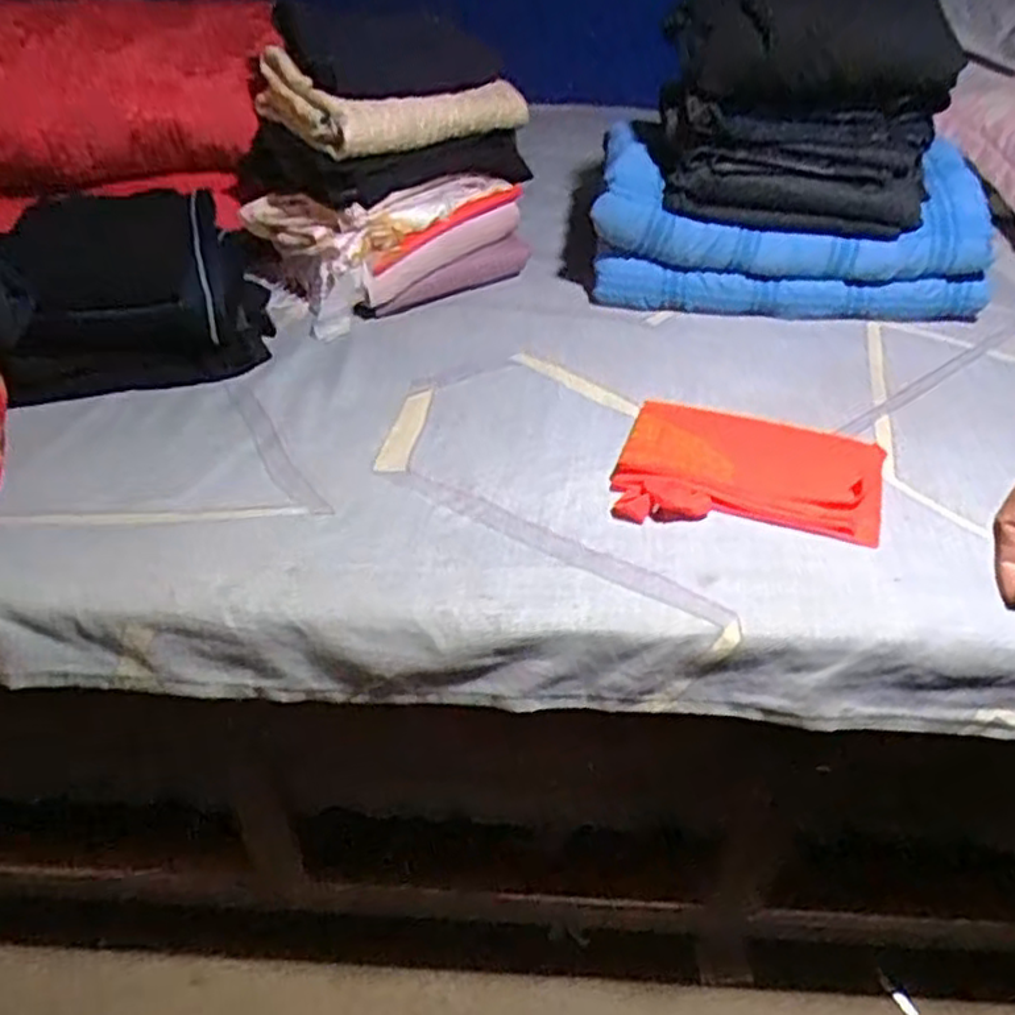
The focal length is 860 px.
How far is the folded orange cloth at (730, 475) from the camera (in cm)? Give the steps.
Edge pixels: (617, 459), (882, 489)
True size ≈ 25.2 cm
Size in the image = √((882 − 617)² + (489 − 459)²) = 267 px
Distance = focal length × true size / size in the image = 860 × 25.2 / 267 = 81.2 cm
